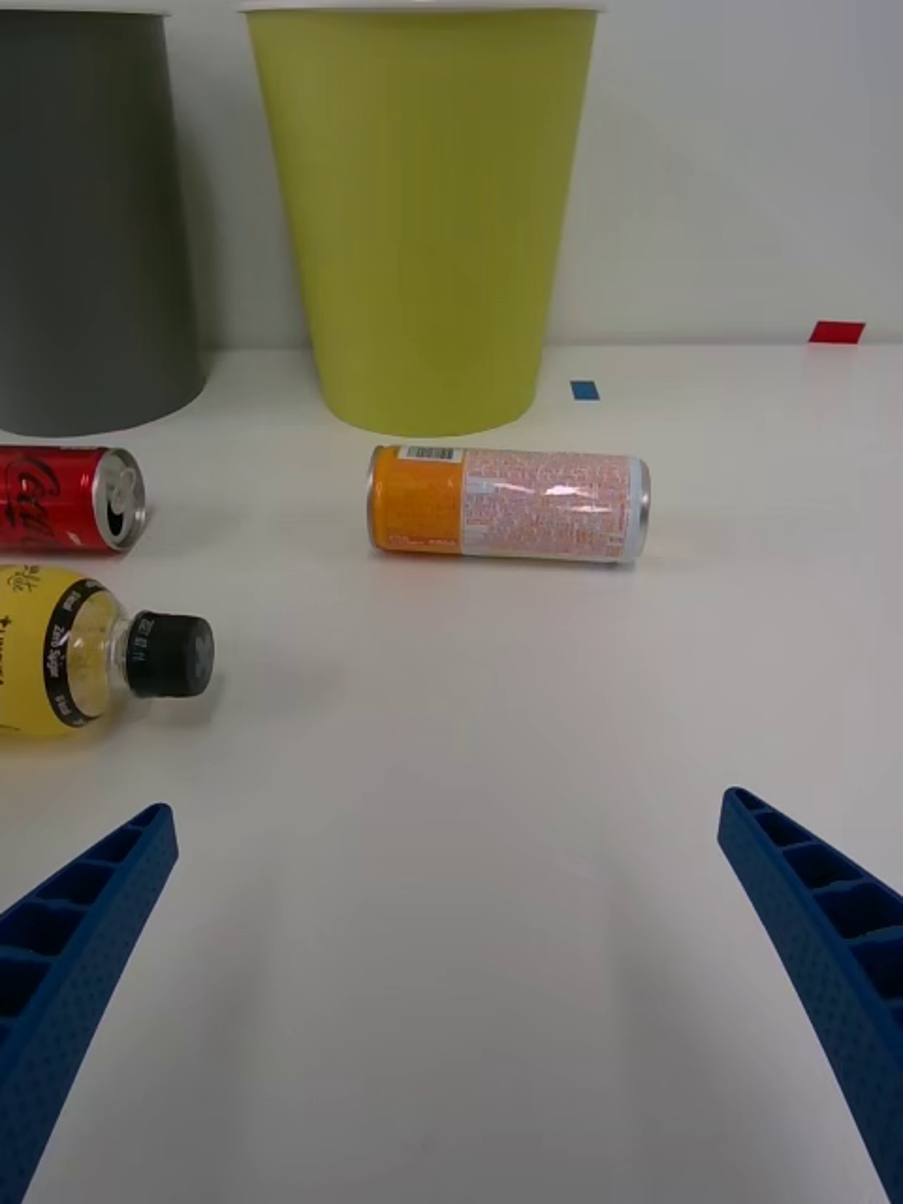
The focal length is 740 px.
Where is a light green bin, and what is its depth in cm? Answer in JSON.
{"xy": [424, 209], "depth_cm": 39.9}
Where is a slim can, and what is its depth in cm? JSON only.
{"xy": [510, 505], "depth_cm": 34.7}
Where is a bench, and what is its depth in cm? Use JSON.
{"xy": [567, 791], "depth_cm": 26.4}
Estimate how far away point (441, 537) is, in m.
0.357
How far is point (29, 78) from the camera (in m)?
0.367
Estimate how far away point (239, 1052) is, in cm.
19.6
